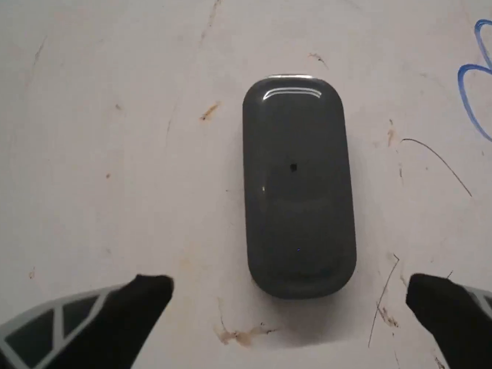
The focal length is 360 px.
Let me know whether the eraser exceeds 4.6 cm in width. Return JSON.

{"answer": true}

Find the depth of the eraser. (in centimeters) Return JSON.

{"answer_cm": 19.5}

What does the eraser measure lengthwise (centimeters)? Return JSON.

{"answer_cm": 12.8}

